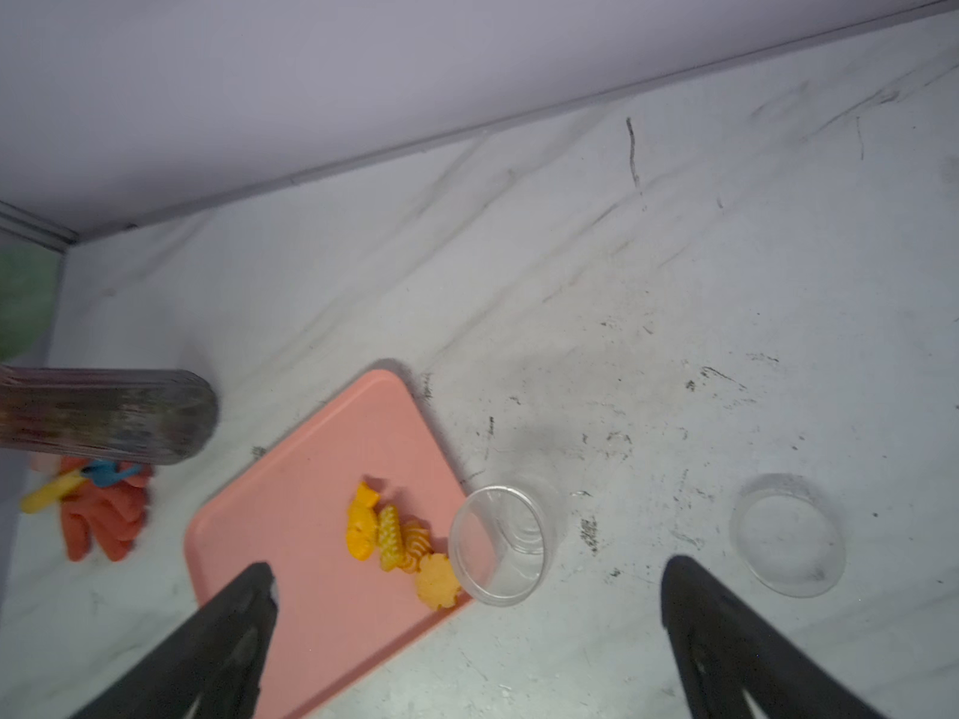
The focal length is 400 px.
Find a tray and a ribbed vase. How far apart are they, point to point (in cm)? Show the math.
Tray: pixel (283, 528), depth ≈ 42.1 cm
Ribbed vase: pixel (90, 413), depth ≈ 37.2 cm
Gap in the image plane ≈ 19.6 cm
Depth gap = 42.1 - 37.2 = 4.9 cm
Straight-line distance = √(gap in the image plane² + depth gap²) = √(19.6² + 4.9²) = 20.2 cm
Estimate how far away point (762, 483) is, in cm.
30.9
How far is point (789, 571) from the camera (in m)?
0.293
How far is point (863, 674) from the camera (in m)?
0.271
